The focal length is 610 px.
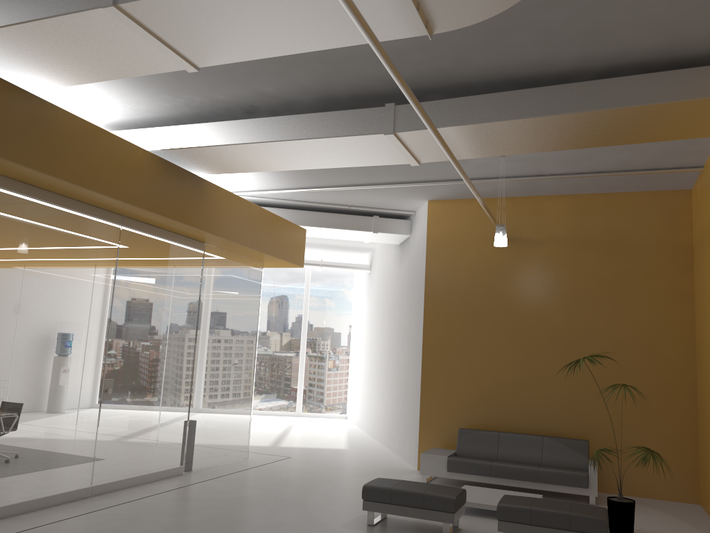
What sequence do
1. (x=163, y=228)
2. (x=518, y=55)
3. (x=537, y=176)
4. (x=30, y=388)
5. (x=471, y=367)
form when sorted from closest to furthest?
(x=518, y=55) < (x=30, y=388) < (x=163, y=228) < (x=537, y=176) < (x=471, y=367)

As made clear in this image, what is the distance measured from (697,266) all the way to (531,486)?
3.88m

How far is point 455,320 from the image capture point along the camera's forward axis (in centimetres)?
1013

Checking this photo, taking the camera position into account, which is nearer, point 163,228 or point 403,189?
point 163,228

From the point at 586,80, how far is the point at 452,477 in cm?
562

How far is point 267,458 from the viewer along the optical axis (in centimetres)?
1030

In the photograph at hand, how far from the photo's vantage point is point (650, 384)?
895 centimetres

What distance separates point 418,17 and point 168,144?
4002 mm

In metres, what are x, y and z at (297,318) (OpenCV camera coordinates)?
(-1.68, 1.54, 18.06)

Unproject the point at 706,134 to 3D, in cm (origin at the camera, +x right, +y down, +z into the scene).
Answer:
(345, -129, 604)

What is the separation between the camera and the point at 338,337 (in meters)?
18.2

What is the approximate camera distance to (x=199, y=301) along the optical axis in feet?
29.4

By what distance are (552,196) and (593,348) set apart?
8.11ft

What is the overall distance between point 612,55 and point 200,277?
6.10 m

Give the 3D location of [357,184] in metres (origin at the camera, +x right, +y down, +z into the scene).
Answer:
(0.04, -1.32, 9.94)

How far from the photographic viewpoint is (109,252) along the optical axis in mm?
7306

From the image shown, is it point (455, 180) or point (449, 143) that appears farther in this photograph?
point (455, 180)

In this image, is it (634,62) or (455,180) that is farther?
(455,180)

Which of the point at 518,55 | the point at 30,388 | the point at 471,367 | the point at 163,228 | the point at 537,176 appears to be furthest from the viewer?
the point at 471,367

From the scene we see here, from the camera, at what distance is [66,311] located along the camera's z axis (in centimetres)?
671

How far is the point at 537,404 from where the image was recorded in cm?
947

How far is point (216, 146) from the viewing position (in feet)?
23.1

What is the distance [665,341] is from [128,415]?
295 inches
